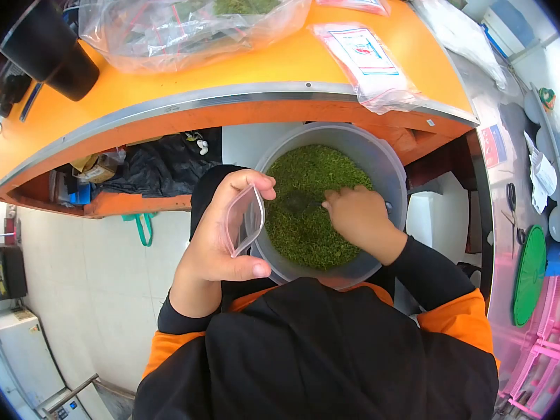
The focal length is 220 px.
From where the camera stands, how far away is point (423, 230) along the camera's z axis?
53.1 centimetres

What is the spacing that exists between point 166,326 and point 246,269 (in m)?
0.217

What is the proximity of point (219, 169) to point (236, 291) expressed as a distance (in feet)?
2.098

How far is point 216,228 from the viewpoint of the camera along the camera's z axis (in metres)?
0.172

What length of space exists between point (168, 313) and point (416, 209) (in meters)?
0.633

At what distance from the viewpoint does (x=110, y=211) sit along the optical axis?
891mm

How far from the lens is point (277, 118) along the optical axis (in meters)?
0.243

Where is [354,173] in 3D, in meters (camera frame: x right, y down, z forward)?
(0.141, -0.070, 0.388)

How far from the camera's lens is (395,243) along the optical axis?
0.249 m

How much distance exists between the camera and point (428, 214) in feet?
1.798

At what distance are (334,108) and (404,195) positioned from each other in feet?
0.599

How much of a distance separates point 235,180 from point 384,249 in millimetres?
204

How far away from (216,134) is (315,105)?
30.07 inches

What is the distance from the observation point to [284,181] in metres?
0.428

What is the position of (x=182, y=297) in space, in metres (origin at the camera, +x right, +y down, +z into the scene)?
(-0.114, 0.101, 0.217)

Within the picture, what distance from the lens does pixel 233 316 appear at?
229 mm

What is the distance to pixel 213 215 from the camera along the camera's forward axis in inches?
6.88

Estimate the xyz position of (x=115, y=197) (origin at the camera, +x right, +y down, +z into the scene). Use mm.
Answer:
(-866, -72, 891)
